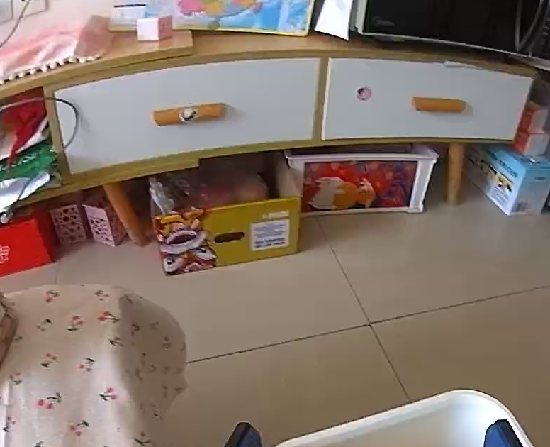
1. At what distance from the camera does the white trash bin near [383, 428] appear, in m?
Approximately 0.307 m.
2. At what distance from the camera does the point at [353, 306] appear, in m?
Approximately 0.771 m.
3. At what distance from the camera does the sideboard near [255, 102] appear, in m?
Approximately 0.780 m.
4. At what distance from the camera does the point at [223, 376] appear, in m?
Approximately 0.653 m.
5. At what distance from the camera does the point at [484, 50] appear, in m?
Approximately 0.810 m.
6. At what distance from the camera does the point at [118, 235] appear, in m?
Approximately 0.935 m.
